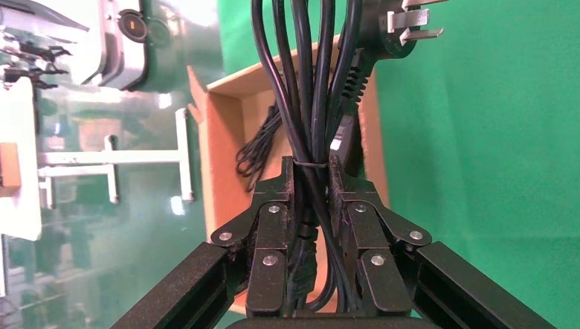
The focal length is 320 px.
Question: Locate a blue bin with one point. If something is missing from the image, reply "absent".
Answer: absent

